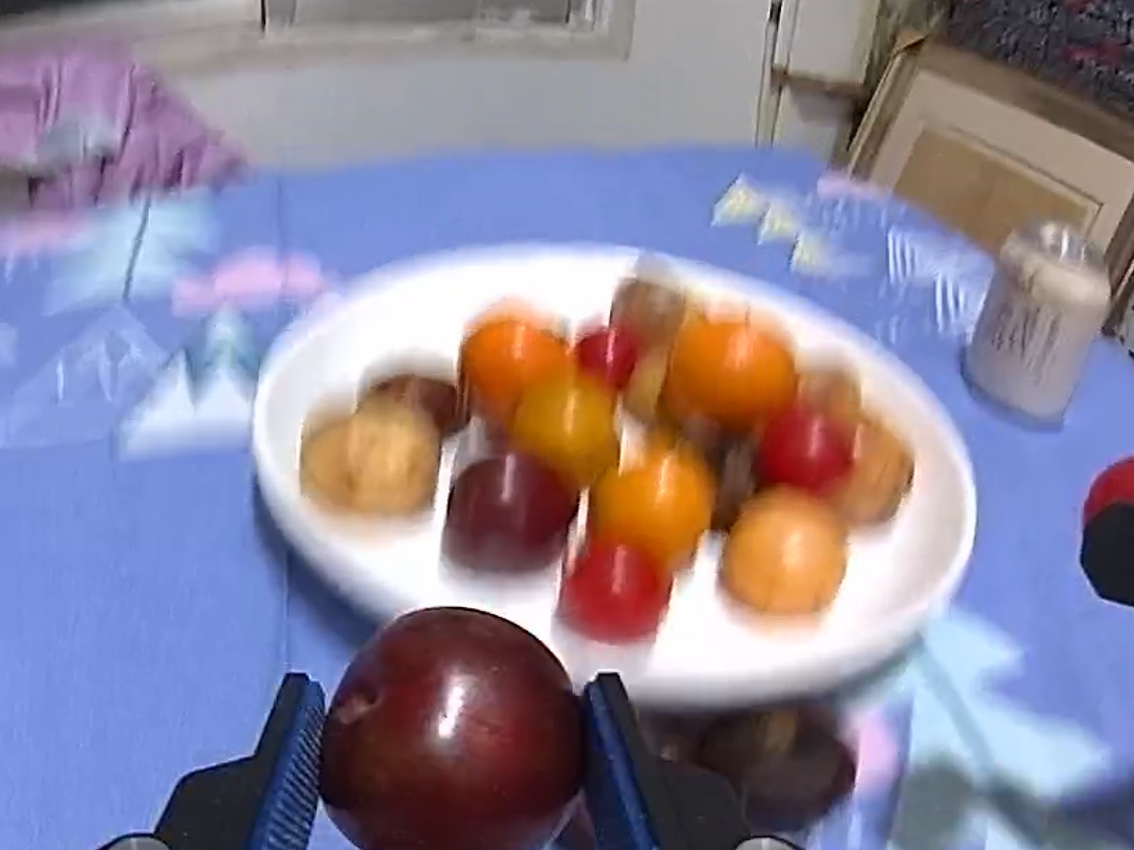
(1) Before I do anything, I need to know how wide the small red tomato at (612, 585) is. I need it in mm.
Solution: around 29 millimetres
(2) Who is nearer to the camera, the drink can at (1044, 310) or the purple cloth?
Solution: the drink can
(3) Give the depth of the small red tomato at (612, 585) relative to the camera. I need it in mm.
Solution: around 225 millimetres
